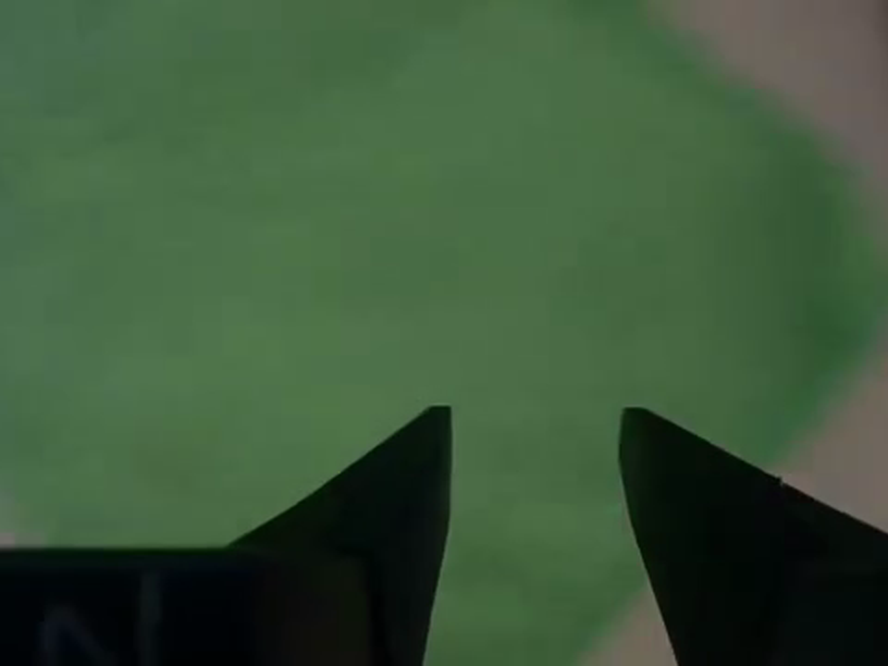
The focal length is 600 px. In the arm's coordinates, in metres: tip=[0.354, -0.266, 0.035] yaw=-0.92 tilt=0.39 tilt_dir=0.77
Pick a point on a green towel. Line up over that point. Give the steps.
Green towel: pixel (289, 219)
Spot straight below the gripper: (542, 420)
Error right in the image ≈ -0.063 m
Error up in the image ≈ 0.051 m
Image right, in the arm's axes = (cos(yaw), sin(yaw)) = (cos(-0.92), sin(-0.92)) = (0.606, -0.796)
Image up, in the arm's axes = (-sin(yaw), cos(yaw)) = (0.796, 0.606)
Move = error right × image right + error up × image up = -0.063 × (0.606, -0.796) + 0.051 × (0.796, 0.606) = (0.002, 0.081) m
New position = tip + move = (0.354, -0.266) + (0.002, 0.081) = (0.356, -0.185) m
Length of the move = √(0.002² + 0.081²) = 0.081 m
Already lined up (within 0.02 m)? 0.081 ≥ 0.02, so no
